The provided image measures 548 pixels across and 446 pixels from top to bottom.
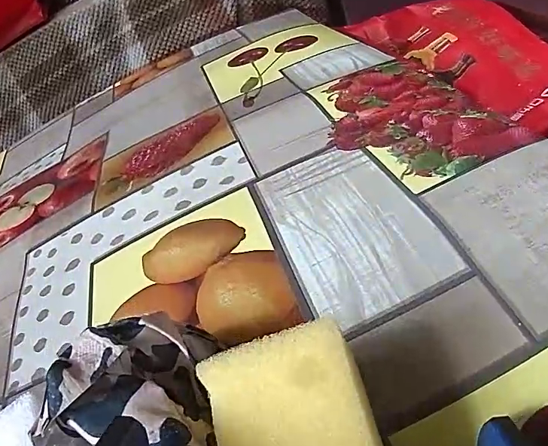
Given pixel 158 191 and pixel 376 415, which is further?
pixel 158 191

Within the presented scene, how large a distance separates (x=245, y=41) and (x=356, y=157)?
0.29m

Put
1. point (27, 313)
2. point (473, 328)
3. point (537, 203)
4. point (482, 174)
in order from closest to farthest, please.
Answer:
point (473, 328), point (537, 203), point (482, 174), point (27, 313)

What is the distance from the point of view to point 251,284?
0.613 ft

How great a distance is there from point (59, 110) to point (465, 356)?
2.178 feet

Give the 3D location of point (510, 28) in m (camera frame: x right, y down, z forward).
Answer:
(0.285, -0.256, 0.493)

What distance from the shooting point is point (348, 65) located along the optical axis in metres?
0.33

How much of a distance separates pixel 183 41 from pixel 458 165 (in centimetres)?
50.6

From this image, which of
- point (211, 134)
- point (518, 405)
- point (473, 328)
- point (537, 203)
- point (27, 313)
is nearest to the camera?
point (518, 405)

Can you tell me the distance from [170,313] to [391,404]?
0.10 meters

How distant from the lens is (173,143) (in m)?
0.32

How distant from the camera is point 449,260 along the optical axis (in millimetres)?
157

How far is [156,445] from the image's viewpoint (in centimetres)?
11.5

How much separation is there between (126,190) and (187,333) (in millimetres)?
173

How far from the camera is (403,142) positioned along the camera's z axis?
0.22m

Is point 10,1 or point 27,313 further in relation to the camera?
point 10,1

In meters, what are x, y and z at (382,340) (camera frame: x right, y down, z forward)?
(0.035, 0.038, 0.144)

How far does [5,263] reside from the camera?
29.0 cm

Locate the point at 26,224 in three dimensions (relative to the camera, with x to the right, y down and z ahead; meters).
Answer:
(-0.190, -0.005, 0.322)

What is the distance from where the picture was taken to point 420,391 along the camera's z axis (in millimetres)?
125

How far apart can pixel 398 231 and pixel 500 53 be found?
1.404 ft

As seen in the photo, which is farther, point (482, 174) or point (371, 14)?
point (371, 14)

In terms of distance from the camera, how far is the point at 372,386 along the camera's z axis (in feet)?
0.43
